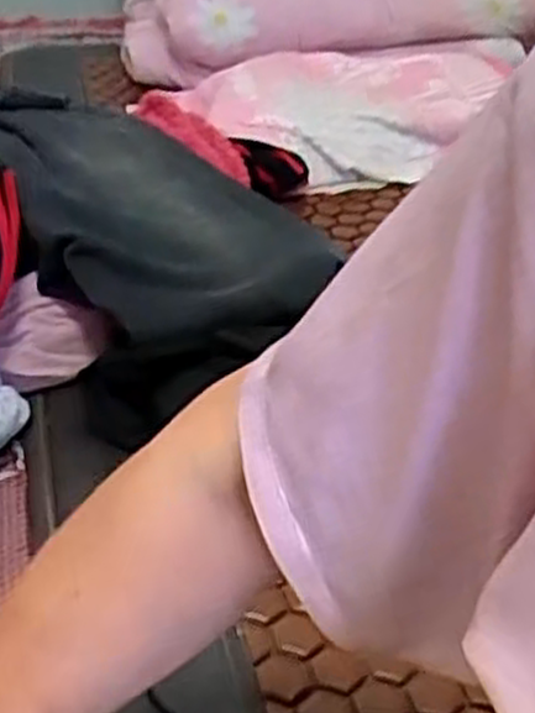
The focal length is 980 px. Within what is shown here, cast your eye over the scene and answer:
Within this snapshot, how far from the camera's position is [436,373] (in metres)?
0.257

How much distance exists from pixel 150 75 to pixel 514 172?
1271 millimetres

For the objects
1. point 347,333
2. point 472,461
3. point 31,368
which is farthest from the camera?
point 31,368

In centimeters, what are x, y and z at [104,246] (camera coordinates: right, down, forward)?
(-12.9, -8.7, 78.1)

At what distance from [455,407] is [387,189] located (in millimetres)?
954

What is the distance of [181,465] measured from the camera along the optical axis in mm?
373

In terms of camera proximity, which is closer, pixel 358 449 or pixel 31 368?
pixel 358 449

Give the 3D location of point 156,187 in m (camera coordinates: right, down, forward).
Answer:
(-0.102, -0.156, 0.904)

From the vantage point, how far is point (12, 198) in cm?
80.3

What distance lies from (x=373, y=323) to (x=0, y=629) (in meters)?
0.232

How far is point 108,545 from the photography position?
0.387 m

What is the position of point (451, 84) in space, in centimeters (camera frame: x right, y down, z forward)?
(24.7, -36.5, 129.4)

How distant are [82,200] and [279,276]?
0.575ft

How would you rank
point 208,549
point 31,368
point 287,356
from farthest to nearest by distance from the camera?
point 31,368 → point 208,549 → point 287,356

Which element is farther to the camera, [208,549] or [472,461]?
[208,549]

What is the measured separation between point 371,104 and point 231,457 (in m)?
0.972

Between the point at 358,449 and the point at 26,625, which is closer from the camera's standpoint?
the point at 358,449

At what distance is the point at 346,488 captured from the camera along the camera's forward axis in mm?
308

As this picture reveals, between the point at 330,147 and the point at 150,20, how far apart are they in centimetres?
51.0

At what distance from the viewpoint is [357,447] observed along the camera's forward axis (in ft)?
0.973

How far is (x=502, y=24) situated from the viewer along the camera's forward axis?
1483 millimetres

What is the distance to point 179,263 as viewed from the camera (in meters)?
0.814

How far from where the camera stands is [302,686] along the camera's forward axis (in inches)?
22.91
